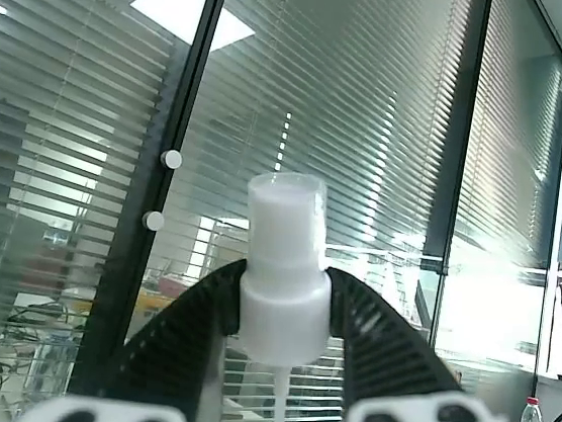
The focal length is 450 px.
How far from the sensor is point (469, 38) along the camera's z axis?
3.786 ft

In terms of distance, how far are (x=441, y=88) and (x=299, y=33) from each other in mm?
458

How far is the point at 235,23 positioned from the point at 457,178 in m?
0.73

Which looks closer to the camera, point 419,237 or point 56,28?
point 56,28

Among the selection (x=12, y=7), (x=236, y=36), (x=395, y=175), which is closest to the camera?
(x=12, y=7)

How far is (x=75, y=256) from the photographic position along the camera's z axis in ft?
1.93

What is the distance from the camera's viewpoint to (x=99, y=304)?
611 mm

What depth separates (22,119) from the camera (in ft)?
1.76

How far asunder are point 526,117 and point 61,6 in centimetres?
133.8

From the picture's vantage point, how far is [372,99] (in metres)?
0.93

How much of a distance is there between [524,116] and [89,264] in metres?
1.33

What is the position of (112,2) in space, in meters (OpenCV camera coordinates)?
(-0.213, -0.264, 0.584)

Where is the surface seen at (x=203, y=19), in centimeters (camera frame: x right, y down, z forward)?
(-11.2, -27.8, 66.4)

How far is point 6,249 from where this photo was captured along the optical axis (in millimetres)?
541

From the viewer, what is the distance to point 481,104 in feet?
4.01

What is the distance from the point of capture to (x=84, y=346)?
604 millimetres

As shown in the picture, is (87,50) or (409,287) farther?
(409,287)

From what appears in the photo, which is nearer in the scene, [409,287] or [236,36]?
[236,36]

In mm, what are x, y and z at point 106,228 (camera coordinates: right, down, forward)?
(-227, 22, 606)

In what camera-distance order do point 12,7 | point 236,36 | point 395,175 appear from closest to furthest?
point 12,7 < point 236,36 < point 395,175

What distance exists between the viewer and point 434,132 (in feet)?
3.55

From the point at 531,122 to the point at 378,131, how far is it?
0.77m

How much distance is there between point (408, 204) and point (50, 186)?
74.9 centimetres
